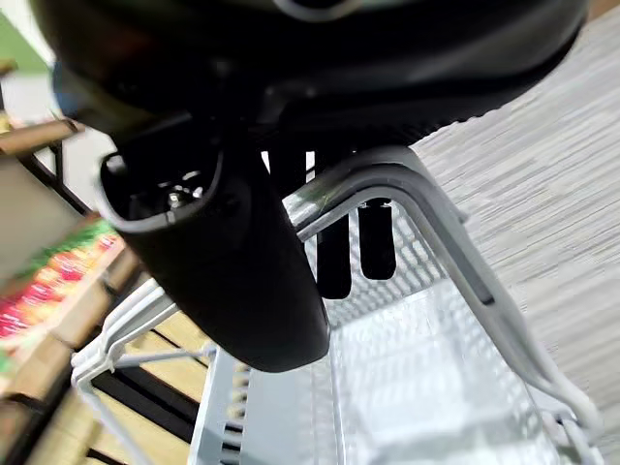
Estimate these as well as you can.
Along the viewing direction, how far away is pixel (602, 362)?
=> ~57 centimetres
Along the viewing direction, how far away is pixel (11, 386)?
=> ~49 centimetres
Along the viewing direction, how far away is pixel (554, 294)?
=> ~72 centimetres
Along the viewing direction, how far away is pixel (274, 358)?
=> ~9 centimetres
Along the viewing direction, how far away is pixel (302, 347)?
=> ~9 centimetres
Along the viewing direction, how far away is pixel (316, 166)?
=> ~9 centimetres
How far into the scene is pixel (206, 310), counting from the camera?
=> ~7 centimetres
